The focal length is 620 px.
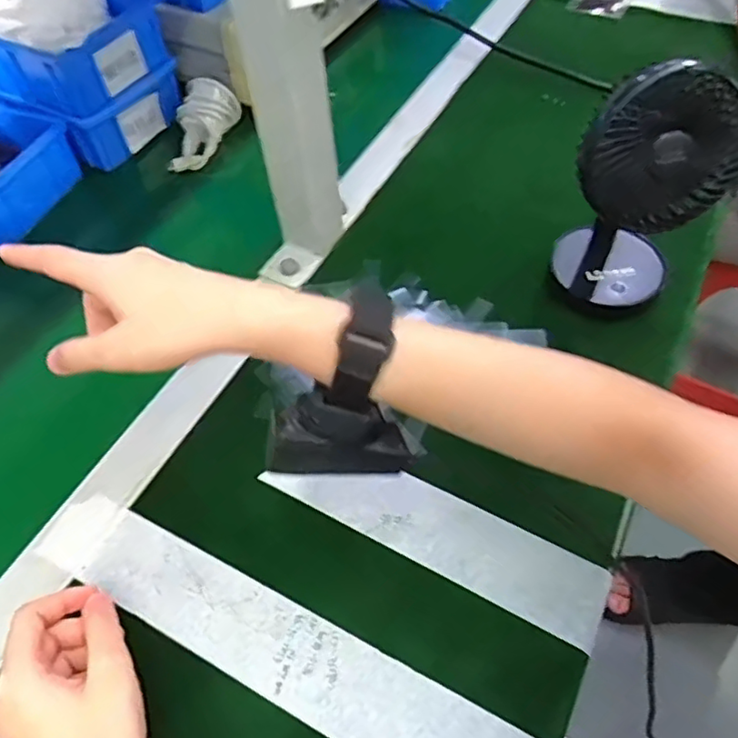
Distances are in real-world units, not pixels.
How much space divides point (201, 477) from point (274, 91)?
27.1 centimetres

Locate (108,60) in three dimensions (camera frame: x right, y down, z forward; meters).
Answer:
(-0.245, -0.291, 0.594)

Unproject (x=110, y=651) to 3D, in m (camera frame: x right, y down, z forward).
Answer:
(-0.136, 0.149, 0.333)

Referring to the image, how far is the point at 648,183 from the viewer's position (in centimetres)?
40.5

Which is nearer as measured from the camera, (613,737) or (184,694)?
(184,694)

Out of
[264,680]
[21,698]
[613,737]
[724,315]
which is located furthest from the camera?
[724,315]

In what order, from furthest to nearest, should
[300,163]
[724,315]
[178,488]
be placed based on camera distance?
[724,315] → [300,163] → [178,488]

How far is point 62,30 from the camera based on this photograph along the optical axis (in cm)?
62.5

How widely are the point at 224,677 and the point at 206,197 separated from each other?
522 mm

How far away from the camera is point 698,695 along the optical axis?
1.056 meters

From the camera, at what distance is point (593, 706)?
1.035m

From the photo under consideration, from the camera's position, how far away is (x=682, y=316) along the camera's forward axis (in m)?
0.517

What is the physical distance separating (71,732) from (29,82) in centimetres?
56.3

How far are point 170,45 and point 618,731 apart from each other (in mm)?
1176

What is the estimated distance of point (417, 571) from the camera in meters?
0.389

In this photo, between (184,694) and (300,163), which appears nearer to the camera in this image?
(184,694)

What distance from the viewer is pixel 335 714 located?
1.138ft

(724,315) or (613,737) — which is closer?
(613,737)

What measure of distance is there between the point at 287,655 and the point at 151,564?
107mm

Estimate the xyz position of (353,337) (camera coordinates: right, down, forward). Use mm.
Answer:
(-8, -15, 303)

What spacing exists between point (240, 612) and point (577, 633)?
0.663 feet

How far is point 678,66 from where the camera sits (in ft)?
1.229

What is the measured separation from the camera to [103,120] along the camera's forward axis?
60.7 centimetres
